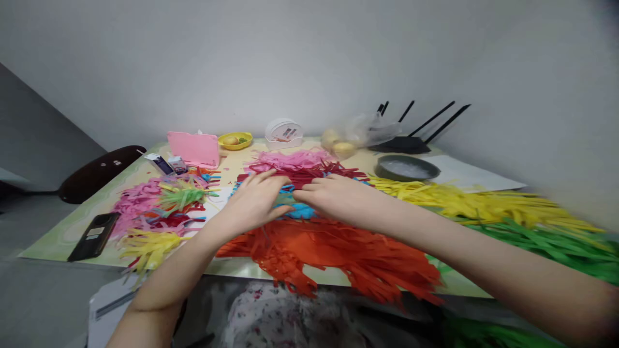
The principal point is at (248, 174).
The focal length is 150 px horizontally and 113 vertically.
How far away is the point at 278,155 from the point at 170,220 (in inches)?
21.27

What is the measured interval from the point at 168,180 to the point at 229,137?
0.414 meters

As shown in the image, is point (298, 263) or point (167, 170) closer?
point (298, 263)

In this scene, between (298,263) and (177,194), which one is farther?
(177,194)

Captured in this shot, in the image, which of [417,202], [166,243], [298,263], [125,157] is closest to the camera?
[298,263]

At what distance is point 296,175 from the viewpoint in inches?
23.30

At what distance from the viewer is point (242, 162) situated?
2.311 feet

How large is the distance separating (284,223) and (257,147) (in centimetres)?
53.3

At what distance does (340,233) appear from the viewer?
385 millimetres

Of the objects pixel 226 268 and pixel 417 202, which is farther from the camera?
pixel 417 202

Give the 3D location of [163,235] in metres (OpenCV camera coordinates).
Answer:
(-0.219, 0.207, 0.396)

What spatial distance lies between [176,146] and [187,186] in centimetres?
29.9

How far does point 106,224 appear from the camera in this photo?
0.474 meters

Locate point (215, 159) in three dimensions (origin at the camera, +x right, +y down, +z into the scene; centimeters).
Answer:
(-14.6, -9.1, 67.5)

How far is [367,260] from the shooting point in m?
0.334

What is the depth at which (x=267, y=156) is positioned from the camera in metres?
0.698

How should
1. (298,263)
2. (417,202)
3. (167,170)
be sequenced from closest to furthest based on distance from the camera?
(298,263) → (417,202) → (167,170)

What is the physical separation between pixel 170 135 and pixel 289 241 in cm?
69.4

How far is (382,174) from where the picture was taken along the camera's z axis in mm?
544

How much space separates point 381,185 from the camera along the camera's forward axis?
51.8cm

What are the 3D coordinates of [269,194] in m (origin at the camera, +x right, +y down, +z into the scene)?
(0.031, 0.037, 0.224)

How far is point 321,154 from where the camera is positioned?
0.684 metres

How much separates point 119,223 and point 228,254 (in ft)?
1.224
